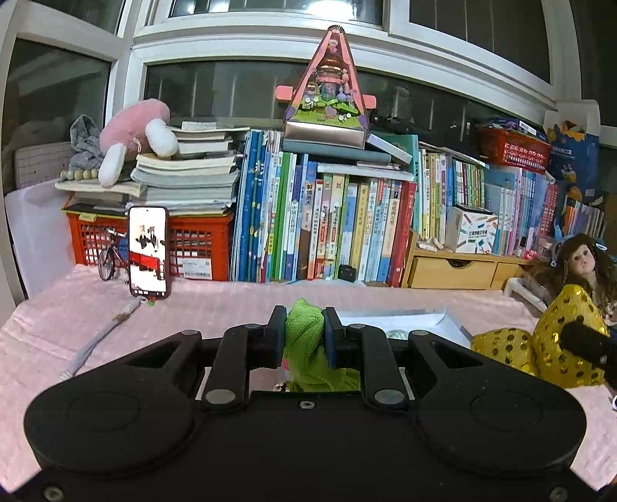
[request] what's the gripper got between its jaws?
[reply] a soft green cloth
[request] Give an estimate of the distance between the red crate at column 193, row 247 and the phone at column 149, row 251. In centimeters, please. No need to be exact.
[reply] The red crate at column 193, row 247 and the phone at column 149, row 251 are 9 centimetres apart.
[request] Tell me the distance from the viewpoint to the red crate at column 193, row 247. In centimeters, please. No need to be exact.
[reply] The distance from the camera to the red crate at column 193, row 247 is 51 centimetres.
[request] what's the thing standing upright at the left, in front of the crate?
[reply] it's a phone with its screen lit up.
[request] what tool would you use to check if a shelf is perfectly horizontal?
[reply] a spirit level
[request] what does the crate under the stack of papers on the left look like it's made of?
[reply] plastic
[request] More than 30 centimetres between the camera and the white box at column 424, row 321? (yes/no)
[reply] Yes.
